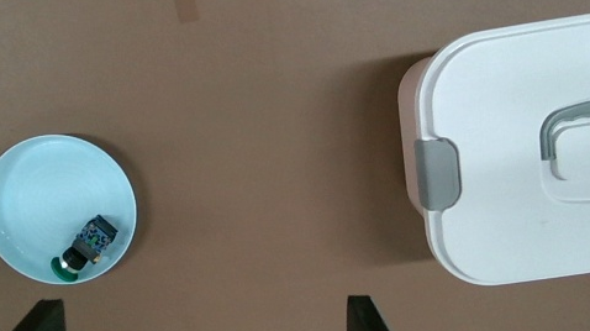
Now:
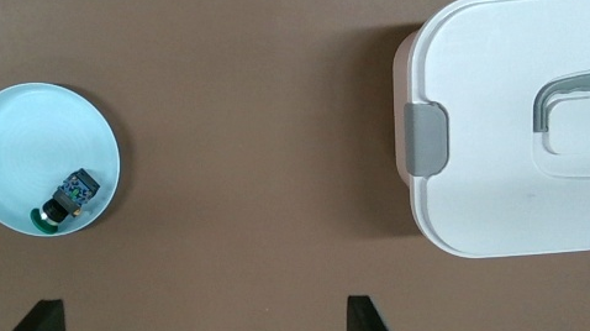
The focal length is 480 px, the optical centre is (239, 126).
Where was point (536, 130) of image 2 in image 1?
[544, 158]
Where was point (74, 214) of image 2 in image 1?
[94, 261]
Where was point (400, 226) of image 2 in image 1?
[414, 252]
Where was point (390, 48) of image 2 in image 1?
[393, 80]
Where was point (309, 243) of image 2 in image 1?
[326, 274]
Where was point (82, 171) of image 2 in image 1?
[99, 217]
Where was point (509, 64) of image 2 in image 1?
[513, 97]
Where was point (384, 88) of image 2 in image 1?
[390, 118]
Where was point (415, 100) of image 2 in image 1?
[425, 137]
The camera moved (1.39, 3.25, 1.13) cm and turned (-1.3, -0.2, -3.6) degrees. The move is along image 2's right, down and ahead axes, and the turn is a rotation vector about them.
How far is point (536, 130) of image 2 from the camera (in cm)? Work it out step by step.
Match in image 1: (544, 158)
Lens distortion: small
Without the rotation = (544, 158) rotated by (1.3, 0.2, 3.6) degrees = (544, 166)
Shift in y = 166 − 130 = 36 px
Pixels from centre = 166 − 126 = 40 px
Depth = (focal length × move down − pixels from centre × move ahead) / shift = (480 × 3.25 − 40 × 1.13) / 36 = (1560 − 45.2) / 36 = 1514.8 / 36 = 42.1 cm
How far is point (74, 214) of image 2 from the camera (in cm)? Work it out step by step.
Match in image 1: (94, 261)
Lens distortion: small
Without the rotation = (94, 261) rotated by (1.3, 0.2, 3.6) degrees = (89, 240)
Shift in y = 240 − 214 = 26 px
Pixels from centre = 240 − 126 = 114 px
Depth = (focal length × move down − pixels from centre × move ahead) / shift = (480 × 3.25 − 114 × 1.13) / 26 = (1560 − 128.82) / 26 = 1431.18 / 26 = 55.0 cm
